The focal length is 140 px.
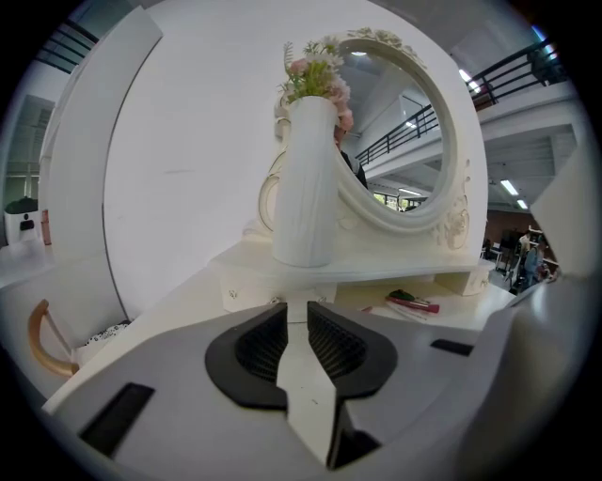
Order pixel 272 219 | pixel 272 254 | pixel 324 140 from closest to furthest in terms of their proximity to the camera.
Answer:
pixel 324 140, pixel 272 254, pixel 272 219

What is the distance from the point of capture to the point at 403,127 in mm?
2729

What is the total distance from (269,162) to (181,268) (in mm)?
354

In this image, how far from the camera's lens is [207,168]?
0.918 feet

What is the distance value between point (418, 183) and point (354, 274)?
4.446 meters

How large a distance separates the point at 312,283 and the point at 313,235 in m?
0.064

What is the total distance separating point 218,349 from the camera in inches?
1.98

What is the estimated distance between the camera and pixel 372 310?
0.744 ft

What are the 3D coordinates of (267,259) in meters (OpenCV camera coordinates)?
(-0.048, 0.031, 0.200)

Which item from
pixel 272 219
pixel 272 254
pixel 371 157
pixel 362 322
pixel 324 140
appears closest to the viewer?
pixel 362 322

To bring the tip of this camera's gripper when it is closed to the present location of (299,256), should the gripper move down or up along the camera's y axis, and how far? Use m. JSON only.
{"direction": "up", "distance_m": 0.031}

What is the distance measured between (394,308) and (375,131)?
5.054 metres

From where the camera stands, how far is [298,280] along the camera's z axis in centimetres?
16.6

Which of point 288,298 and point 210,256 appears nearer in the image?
point 288,298

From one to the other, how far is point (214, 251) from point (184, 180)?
0.195 m

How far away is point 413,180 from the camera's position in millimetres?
3085

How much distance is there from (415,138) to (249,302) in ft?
15.677

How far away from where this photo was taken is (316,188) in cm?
16.5

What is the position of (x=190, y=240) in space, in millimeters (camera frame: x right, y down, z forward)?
(-276, 6, 303)

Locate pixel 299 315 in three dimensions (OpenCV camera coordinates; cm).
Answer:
(-0.2, 11.0, 18.9)

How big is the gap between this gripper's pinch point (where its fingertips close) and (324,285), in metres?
0.081

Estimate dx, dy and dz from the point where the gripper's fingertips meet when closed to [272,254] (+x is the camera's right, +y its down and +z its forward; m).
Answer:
(-0.051, -0.030, 0.099)

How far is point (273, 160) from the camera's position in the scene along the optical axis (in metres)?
0.262

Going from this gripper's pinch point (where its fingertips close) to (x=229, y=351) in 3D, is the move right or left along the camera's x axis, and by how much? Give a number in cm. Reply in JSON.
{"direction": "left", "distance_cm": 4.1}

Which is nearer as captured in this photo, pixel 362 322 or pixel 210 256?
pixel 362 322

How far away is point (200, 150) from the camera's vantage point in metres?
0.270
